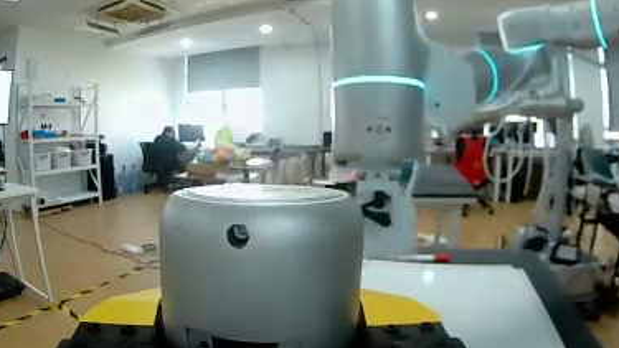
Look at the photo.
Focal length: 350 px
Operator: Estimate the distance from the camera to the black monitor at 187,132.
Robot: Estimated at 573.6cm.
